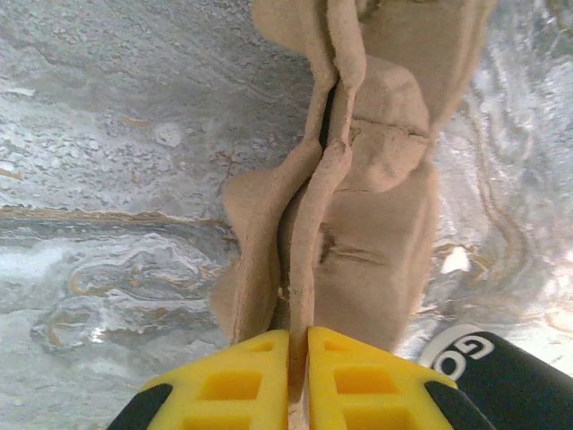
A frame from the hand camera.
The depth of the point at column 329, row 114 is 4 in.
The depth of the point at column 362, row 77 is 4 in.
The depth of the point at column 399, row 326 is 6 in.
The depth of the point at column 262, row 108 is 6 in.
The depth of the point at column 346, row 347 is 3 in.
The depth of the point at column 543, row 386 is 7 in.
